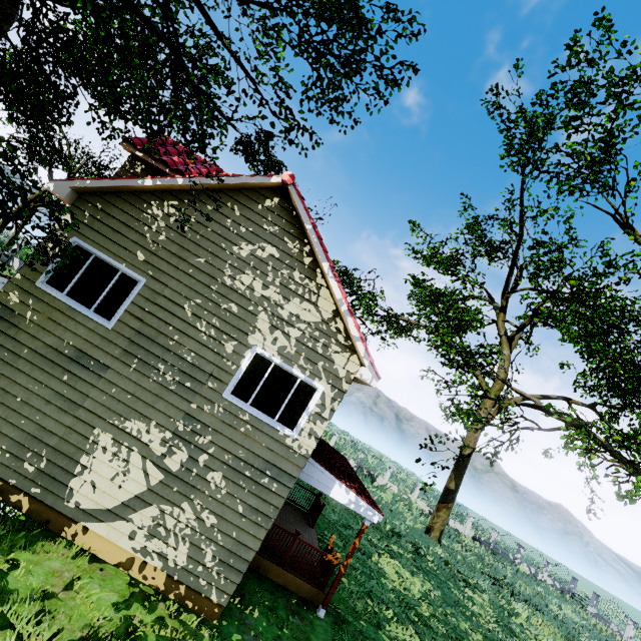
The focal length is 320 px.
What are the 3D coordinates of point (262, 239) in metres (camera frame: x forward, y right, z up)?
(8.13, -1.46, 2.05)

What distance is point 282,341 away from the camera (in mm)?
7848

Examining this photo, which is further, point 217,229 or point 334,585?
point 334,585

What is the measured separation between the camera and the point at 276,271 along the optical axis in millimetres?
8062

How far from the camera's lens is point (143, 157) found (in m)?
8.38

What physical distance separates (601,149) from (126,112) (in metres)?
14.3

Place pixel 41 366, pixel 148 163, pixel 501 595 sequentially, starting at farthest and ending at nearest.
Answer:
pixel 501 595 → pixel 148 163 → pixel 41 366

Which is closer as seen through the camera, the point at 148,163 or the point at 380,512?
the point at 148,163

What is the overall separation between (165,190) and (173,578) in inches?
351

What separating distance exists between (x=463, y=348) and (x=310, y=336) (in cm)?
1264

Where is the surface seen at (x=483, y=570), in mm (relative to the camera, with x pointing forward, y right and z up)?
(23594, 11981, -18396)

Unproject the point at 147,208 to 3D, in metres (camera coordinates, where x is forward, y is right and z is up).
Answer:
(7.91, -4.26, 2.76)

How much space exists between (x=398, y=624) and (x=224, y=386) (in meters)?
10.1

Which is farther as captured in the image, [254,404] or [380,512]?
[380,512]

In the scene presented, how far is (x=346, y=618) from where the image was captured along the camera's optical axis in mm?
9586

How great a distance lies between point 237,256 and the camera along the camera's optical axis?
8.01 meters

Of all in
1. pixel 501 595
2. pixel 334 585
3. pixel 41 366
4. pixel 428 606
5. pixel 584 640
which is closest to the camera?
pixel 41 366

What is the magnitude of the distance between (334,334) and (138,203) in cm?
579

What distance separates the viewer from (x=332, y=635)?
8.58 m

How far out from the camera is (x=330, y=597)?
9.11 meters

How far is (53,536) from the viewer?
668 centimetres

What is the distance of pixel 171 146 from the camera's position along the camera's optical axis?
9.27m

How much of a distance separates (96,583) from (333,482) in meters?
5.73
